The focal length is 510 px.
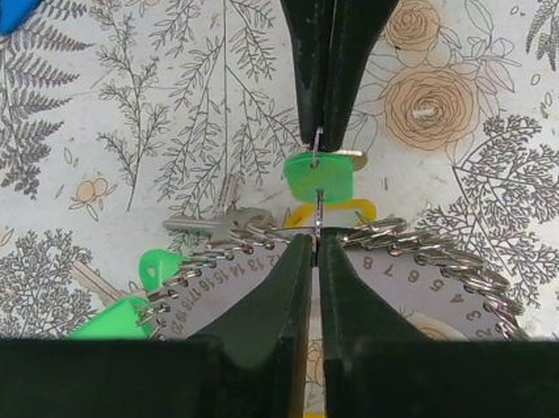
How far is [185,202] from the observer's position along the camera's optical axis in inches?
9.31

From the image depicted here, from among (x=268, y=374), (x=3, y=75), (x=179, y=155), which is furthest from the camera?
(x=3, y=75)

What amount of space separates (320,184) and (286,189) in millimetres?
70

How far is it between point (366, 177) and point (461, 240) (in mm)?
47

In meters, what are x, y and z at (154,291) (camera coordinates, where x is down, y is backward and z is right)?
(0.028, -0.181, -0.042)

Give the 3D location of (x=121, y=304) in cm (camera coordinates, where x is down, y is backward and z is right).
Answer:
(4.1, -22.8, -6.7)

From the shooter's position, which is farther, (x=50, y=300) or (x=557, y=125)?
(x=50, y=300)

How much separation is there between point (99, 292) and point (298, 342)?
0.18 metres

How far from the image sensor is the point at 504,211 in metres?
0.20

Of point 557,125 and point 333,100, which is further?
point 557,125

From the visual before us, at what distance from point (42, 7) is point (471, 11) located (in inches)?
8.83

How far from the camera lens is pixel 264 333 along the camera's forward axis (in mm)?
81

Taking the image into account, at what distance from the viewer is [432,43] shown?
22.0 centimetres

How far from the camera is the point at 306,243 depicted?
0.454 ft

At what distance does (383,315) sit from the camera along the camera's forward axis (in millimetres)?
89

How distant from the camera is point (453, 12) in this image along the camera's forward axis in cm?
22.0

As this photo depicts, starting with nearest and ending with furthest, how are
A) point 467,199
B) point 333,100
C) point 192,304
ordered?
point 333,100
point 192,304
point 467,199

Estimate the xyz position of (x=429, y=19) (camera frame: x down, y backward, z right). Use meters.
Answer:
(-0.087, -0.223, 0.068)

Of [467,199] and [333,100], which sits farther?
[467,199]

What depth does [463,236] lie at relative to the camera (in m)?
0.20

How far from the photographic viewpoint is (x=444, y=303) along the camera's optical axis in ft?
0.49

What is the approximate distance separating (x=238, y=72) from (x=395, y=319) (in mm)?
181

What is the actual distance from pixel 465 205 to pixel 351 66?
10.8cm
